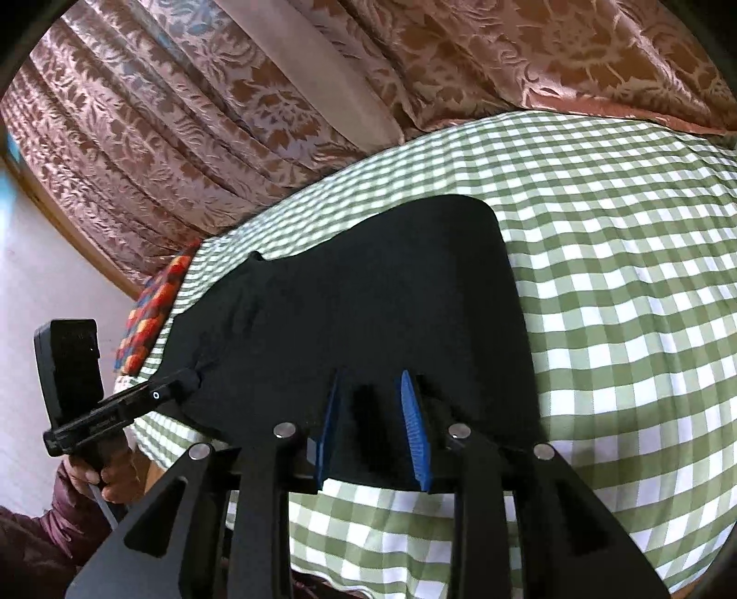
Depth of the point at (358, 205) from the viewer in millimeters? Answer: about 365 mm
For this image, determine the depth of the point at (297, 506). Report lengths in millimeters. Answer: about 163 mm
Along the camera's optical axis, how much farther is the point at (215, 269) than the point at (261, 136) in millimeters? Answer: about 163 mm
